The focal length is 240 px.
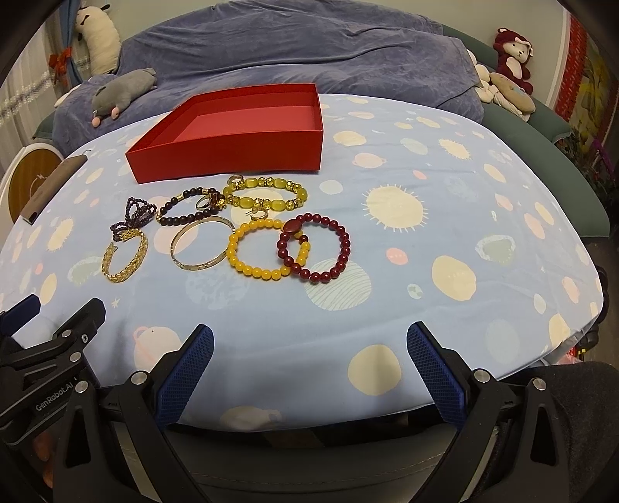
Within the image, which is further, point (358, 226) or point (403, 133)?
point (403, 133)

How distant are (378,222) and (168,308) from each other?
195 millimetres

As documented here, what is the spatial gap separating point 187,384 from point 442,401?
0.100m

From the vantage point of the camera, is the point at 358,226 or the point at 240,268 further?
the point at 358,226

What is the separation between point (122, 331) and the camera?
14.3cm

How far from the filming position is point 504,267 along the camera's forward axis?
189 mm

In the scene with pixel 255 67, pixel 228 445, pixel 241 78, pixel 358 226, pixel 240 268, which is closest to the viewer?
pixel 228 445

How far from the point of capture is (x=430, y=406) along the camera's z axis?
0.418 feet

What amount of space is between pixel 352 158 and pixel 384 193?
0.238 feet

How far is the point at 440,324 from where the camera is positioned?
157 millimetres

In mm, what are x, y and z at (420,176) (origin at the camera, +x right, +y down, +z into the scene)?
(137, -105, 265)

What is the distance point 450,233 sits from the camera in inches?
8.36

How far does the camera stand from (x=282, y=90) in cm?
36.2

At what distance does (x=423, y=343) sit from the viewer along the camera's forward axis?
9.2 centimetres

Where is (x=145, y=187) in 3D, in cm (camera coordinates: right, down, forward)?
(-21.2, -9.4, 24.4)

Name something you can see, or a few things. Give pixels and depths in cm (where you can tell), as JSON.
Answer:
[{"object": "thin metal bangle", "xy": [201, 263]}, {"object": "gold chain bracelet", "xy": [125, 271]}, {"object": "empty red box", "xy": [232, 154], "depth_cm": 23.1}]

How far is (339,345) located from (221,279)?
100 millimetres

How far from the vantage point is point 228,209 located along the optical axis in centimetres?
22.3
